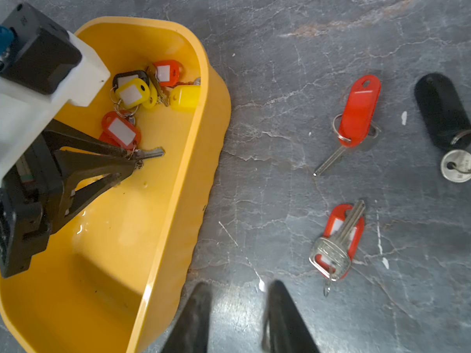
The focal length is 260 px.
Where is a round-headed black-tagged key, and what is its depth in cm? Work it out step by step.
Location: (440, 106)
Opposite edges: (425, 75), (458, 148)
Size in the image = √((458 - 425)² + (148 - 75)²) = 80 px
Real size ≈ 4.8 cm
Depth = focal length × real size / size in the image = 260 × 4.8 / 80 = 15.6 cm
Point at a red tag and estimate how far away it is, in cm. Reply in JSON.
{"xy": [336, 220], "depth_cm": 18.2}
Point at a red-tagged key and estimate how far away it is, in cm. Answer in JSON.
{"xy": [357, 114], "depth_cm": 17.7}
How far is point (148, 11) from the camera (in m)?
0.29
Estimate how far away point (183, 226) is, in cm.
18.2
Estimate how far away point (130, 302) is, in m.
0.24
